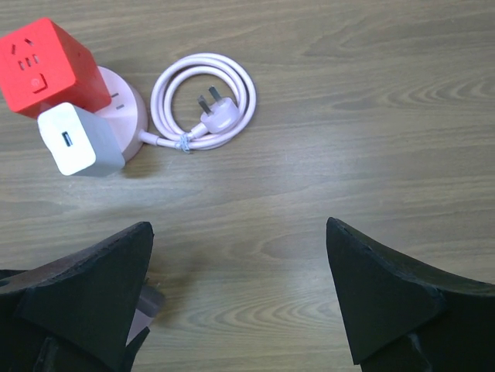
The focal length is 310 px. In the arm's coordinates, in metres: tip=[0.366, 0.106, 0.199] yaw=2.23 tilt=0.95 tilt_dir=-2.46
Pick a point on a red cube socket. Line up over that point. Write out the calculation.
Red cube socket: at (49, 70)
Where the gripper would land: (249, 218)
Gap right in the image ≈ -0.151 m
Gap up in the image ≈ 0.120 m
Image right, in the arm's axes = (cos(yaw), sin(yaw)) = (cos(2.23), sin(2.23)) = (-0.612, 0.790)
Image up, in the arm's axes = (-sin(yaw), cos(yaw)) = (-0.790, -0.612)
Move = gap right × image right + gap up × image up = -0.151 × (-0.612, 0.790) + 0.120 × (-0.790, -0.612) = (-0.002, -0.193) m
Goal = tip + move = (0.366, 0.106) + (-0.002, -0.193) = (0.364, -0.087) m
Distance to move = √((-0.002)² + (-0.193)²) = 0.193 m
Already lined up (within 0.02 m)? 0.193 ≥ 0.02, so no
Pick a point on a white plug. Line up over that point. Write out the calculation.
White plug: at (80, 139)
Where the gripper would land: (249, 218)
Gap right in the image ≈ -0.129 m
Gap up in the image ≈ 0.065 m
Image right, in the arm's axes = (cos(yaw), sin(yaw)) = (cos(2.23), sin(2.23)) = (-0.612, 0.790)
Image up, in the arm's axes = (-sin(yaw), cos(yaw)) = (-0.790, -0.612)
Move = gap right × image right + gap up × image up = -0.129 × (-0.612, 0.790) + 0.065 × (-0.790, -0.612) = (0.028, -0.142) m
Goal = tip + move = (0.366, 0.106) + (0.028, -0.142) = (0.394, -0.036) m
Distance to move = √(0.028² + (-0.142)²) = 0.145 m
Already lined up (within 0.02 m)? 0.145 ≥ 0.02, so no
